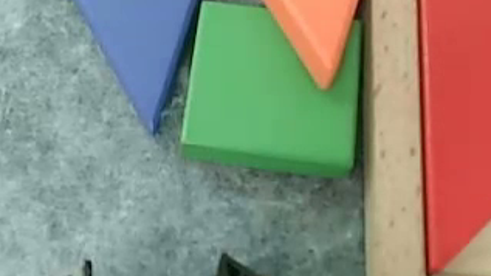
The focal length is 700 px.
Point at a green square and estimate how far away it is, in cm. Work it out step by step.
Pixel: (259, 112)
Edges: (189, 78), (357, 100)
Apparent span = sqrt((357 - 189)^2 + (100 - 78)^2) = 169 px
Physical span: about 3.4 cm
Distance from the camera = focal length * physical span / apparent span = 700 * 3.4 / 169 = 14.1 cm
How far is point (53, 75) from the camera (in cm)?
15.3
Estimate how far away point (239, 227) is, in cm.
14.4
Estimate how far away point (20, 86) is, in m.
0.15
